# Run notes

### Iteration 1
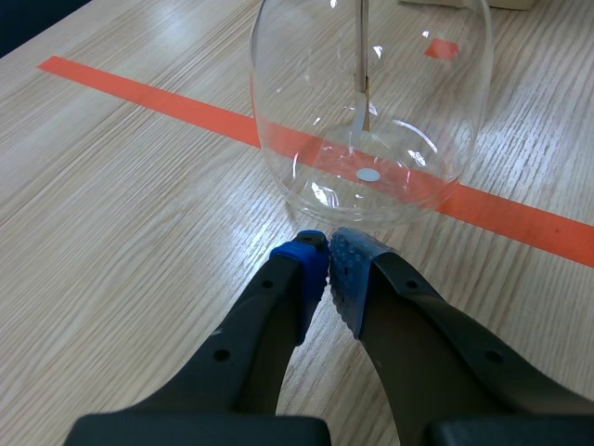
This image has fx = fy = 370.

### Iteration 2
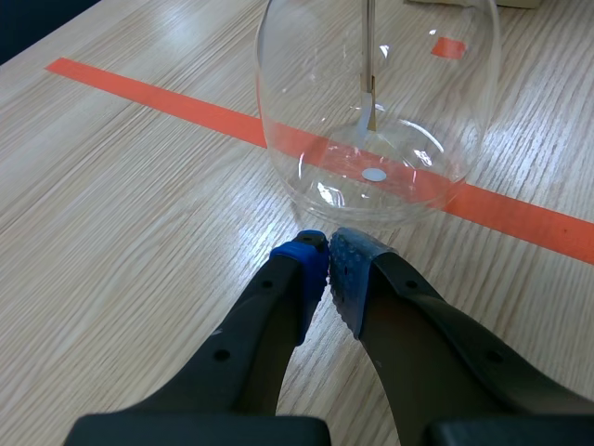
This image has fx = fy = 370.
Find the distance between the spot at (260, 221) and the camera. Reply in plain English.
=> The camera sees the spot at (260, 221) at a depth of 18.4 cm.
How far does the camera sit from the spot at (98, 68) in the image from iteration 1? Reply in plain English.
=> Relative to the camera, the spot at (98, 68) in the image from iteration 1 sits at a depth of 30.8 cm.
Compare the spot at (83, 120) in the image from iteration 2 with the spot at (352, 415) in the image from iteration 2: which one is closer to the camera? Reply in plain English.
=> The nearer to the camera, of the spot at (83, 120) in the image from iteration 2 and the spot at (352, 415) in the image from iteration 2, is the spot at (352, 415) in the image from iteration 2.
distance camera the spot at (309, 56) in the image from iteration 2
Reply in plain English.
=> The distance between the lens and the spot at (309, 56) in the image from iteration 2 is 26.2 cm.
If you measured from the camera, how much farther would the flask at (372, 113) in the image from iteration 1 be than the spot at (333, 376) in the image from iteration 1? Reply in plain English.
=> Depth-wise, the flask at (372, 113) in the image from iteration 1 exceeds the spot at (333, 376) in the image from iteration 1 by 7.7 cm.
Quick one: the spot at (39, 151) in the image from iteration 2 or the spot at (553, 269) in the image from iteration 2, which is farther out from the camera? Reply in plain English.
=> Of the two, the spot at (553, 269) in the image from iteration 2 and the spot at (39, 151) in the image from iteration 2, the farther is the spot at (39, 151) in the image from iteration 2.
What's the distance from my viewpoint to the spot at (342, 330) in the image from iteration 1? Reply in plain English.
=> From the lens, the spot at (342, 330) in the image from iteration 1 is about 14.5 cm away.
